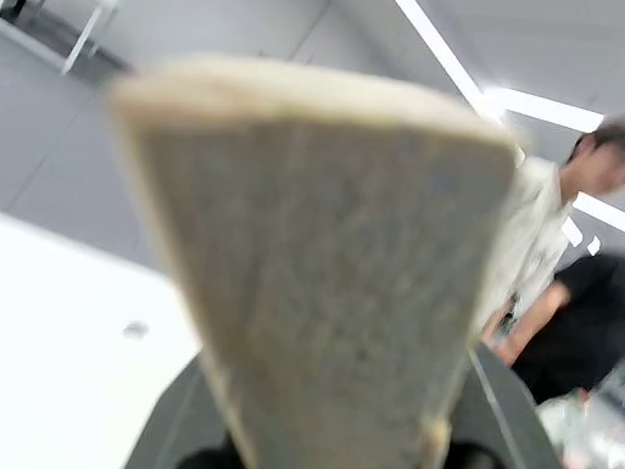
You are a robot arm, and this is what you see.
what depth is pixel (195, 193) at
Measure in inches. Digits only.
1.6

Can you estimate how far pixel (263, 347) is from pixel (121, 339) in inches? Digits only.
18.5

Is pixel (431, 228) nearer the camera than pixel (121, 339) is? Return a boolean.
true

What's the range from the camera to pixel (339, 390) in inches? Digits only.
2.0

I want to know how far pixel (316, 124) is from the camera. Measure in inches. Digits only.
1.5

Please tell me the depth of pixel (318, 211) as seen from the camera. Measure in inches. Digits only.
1.6

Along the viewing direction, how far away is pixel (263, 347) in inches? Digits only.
1.9

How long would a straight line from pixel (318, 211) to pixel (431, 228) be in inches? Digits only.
0.5

